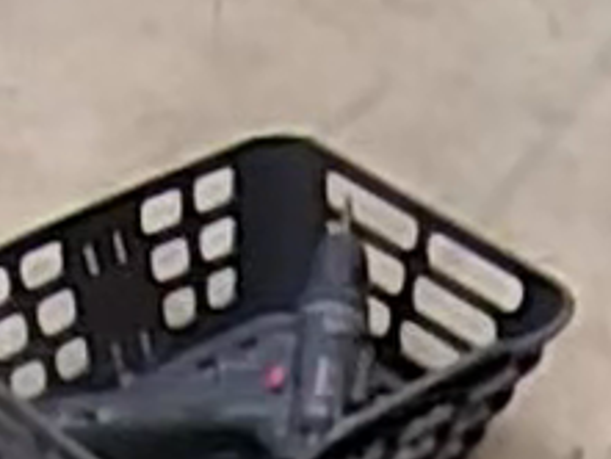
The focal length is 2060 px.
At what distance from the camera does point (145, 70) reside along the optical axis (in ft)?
5.32

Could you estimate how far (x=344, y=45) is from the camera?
1.68 meters

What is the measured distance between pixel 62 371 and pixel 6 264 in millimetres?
81

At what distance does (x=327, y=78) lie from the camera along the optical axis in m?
1.66

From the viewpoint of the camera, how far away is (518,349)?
116.8 cm

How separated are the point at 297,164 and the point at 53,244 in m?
0.18

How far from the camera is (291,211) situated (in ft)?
4.45

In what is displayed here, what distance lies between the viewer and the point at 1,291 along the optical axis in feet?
4.05

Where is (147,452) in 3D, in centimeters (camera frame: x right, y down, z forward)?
(-9.3, 13.1, 120.7)

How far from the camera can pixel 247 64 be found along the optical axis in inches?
65.76

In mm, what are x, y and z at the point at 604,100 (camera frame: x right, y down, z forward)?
(231, -99, 1638)

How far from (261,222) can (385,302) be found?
0.10 meters

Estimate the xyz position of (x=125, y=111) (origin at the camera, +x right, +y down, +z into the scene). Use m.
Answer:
(-0.137, -0.090, 1.569)

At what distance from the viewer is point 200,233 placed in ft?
4.35

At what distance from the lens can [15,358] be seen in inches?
49.01
